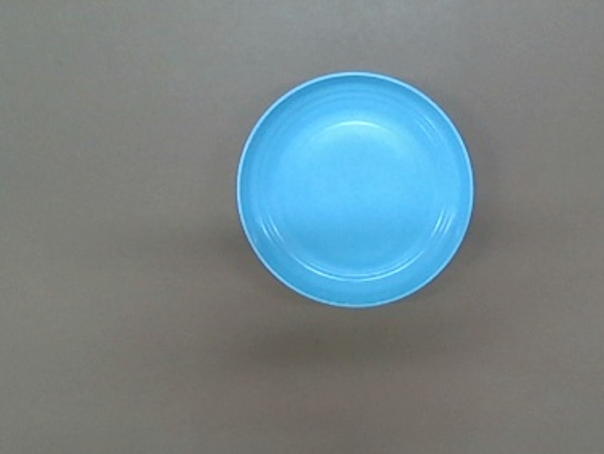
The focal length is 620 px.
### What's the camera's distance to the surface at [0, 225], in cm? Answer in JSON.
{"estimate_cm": 57.5}

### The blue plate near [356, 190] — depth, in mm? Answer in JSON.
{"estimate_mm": 537}

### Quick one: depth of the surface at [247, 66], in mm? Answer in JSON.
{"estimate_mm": 530}

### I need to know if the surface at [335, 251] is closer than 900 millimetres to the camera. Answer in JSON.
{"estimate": true}

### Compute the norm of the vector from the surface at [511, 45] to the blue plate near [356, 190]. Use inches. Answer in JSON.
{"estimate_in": 6.9}

